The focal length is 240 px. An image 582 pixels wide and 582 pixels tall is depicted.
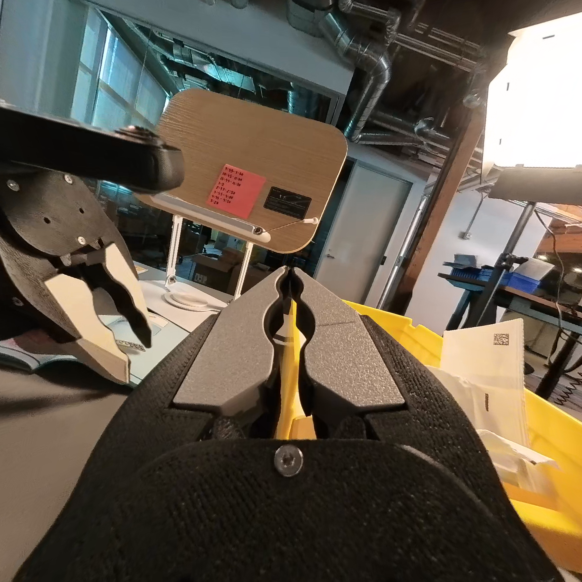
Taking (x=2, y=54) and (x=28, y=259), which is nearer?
(x=28, y=259)

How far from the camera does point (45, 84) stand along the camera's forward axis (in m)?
2.542

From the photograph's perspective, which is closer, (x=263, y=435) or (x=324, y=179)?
(x=263, y=435)

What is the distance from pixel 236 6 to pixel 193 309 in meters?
3.345

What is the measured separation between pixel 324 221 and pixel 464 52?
241.7 centimetres

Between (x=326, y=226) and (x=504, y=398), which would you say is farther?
(x=326, y=226)

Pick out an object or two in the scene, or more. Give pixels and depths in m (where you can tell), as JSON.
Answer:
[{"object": "booklet", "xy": [31, 356]}, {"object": "yellow bin", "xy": [409, 327], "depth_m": 0.403}]

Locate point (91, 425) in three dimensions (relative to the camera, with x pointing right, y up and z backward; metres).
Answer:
(-0.138, -0.093, -0.169)

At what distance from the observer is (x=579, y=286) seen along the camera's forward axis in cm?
456.0

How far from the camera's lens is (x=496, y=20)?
6.639 feet

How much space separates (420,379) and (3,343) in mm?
304

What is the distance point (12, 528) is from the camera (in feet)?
0.365

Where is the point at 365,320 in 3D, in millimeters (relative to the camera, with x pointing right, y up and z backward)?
(28, -11, -93)

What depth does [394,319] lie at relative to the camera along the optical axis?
0.415 meters

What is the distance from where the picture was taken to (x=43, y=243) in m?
0.141

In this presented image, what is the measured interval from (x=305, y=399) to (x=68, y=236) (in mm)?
183

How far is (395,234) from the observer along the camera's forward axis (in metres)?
3.930

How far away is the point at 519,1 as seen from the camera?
186.8cm
